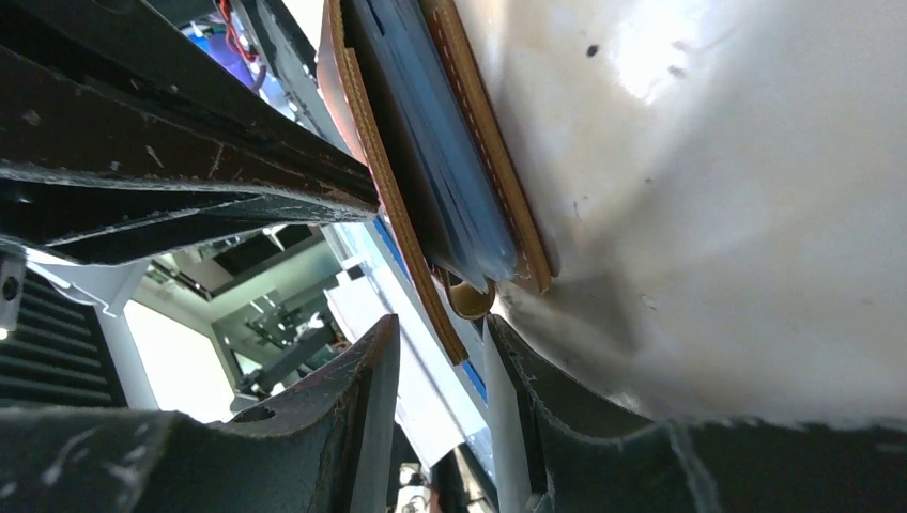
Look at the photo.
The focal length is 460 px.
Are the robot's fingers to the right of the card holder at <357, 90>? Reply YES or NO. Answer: YES
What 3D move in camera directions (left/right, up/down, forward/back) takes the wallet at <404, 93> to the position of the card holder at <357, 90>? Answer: Left: 10mm, up: 3mm, forward: 6mm
